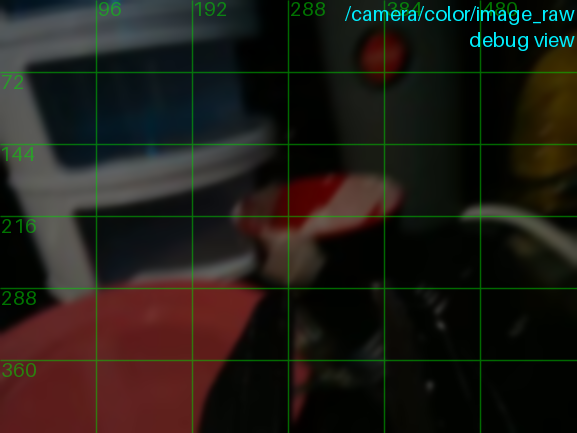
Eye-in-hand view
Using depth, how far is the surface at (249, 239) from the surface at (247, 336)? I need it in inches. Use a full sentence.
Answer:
From the surface at (249, 239) to the surface at (247, 336) it is 9.7 inches.
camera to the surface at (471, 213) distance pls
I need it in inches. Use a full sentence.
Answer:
In this image, the depth of the surface at (471, 213) is roughly 17.9 inches.
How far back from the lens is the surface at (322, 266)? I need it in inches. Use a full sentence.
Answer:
The camera sees the surface at (322, 266) at a depth of 12.3 inches.
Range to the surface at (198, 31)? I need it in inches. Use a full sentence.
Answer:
Measured from the camera, the surface at (198, 31) is 13.4 inches away.
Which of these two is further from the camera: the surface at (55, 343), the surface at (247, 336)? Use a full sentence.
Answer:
Measured from the camera, the farther of the surface at (55, 343) and the surface at (247, 336) is the surface at (55, 343).
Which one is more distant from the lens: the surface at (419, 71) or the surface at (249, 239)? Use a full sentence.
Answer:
Of the surface at (419, 71) and the surface at (249, 239), the one sitting further away is the surface at (419, 71).
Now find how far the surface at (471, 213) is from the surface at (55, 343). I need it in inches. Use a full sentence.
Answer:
A string stretched from the surface at (55, 343) to the surface at (471, 213) would measure 14.9 inches.
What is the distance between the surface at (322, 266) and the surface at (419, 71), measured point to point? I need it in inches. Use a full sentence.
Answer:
The estimated distance from the surface at (419, 71) to the surface at (322, 266) is 7.4 inches.
